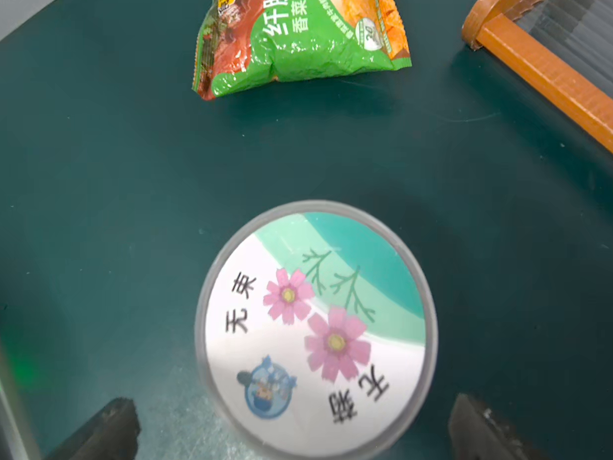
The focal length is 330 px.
Distance of the seed container @ (318, 331) relative to the point at (447, 222)? Answer: ~13.4 cm
Which sits closer to the camera, the point at (373, 108) or the seed container @ (318, 331), in this frame? Answer: the seed container @ (318, 331)
I'd like the distance from the camera to the point at (447, 222). Answer: ~21.4 cm
What's the distance to the point at (470, 364) from the camera position? Answer: ~18.9 cm
